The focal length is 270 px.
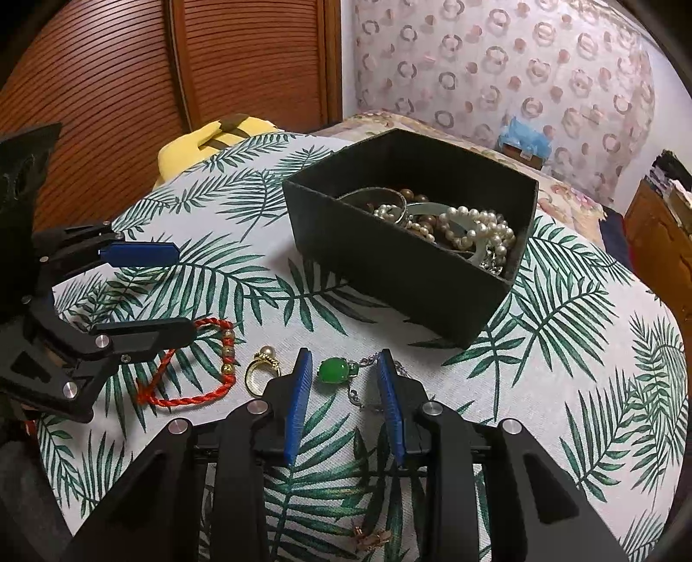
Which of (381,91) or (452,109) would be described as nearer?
(452,109)

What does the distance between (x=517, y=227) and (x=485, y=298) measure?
0.365 feet

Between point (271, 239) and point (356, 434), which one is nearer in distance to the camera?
point (356, 434)

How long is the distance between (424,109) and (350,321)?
2.115m

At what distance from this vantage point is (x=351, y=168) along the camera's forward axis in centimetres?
17.7

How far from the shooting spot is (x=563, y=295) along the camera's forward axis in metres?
0.150

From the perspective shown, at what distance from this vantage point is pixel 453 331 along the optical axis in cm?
12.6

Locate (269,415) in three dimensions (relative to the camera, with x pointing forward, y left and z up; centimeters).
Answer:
(7.3, 2.3, -3.7)

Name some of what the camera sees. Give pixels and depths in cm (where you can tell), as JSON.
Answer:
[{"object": "silver chain", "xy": [334, 371]}, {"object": "black open box", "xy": [389, 268], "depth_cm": 12.8}, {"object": "red braided cord bracelet", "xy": [190, 397]}, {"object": "slatted wooden door", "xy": [129, 78]}, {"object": "pearl", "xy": [259, 372], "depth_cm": 12.8}]

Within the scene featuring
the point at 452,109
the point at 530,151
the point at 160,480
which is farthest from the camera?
the point at 452,109

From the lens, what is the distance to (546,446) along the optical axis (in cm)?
9.1

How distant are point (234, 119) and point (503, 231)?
700mm

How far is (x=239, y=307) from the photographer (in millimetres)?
154

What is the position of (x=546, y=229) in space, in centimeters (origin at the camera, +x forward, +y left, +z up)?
(19.5, -19.3, 5.9)

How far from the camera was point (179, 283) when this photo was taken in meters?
0.169

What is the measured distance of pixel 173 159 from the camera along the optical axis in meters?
0.448

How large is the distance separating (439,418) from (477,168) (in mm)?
182

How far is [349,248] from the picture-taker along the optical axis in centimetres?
13.8
